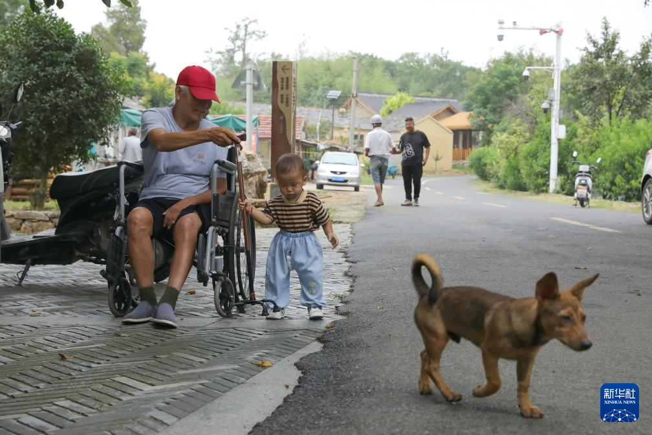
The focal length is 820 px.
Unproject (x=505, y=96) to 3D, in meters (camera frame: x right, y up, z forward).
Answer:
(15.89, 10.68, 72.81)

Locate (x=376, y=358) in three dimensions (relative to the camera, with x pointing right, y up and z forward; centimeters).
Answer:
(25, -72, 418)

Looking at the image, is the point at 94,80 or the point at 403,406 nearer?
the point at 403,406

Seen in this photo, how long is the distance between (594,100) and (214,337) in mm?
34047

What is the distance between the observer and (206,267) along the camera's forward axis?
17.2 feet

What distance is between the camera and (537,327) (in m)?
2.90

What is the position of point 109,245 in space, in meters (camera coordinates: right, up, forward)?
(-1.41, -0.18, 5.38)

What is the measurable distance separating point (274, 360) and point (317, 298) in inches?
44.2

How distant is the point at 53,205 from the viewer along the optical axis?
15664 millimetres

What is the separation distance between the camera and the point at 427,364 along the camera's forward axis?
132 inches

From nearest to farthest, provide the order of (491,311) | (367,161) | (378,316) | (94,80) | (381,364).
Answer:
(491,311)
(381,364)
(378,316)
(94,80)
(367,161)

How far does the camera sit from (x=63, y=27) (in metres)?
13.6

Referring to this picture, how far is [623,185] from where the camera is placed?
25141 millimetres

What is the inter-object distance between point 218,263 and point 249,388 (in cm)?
176

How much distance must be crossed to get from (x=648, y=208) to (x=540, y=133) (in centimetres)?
2153

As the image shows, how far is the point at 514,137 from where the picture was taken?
3947 centimetres

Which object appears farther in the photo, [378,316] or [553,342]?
[378,316]

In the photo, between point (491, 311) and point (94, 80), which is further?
point (94, 80)

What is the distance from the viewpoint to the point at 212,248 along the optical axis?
5.32 m

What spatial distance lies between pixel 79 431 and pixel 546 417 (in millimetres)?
1783

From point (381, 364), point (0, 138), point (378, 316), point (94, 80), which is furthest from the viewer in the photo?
point (94, 80)

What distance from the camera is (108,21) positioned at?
78.4 m

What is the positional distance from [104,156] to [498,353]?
89.4 ft
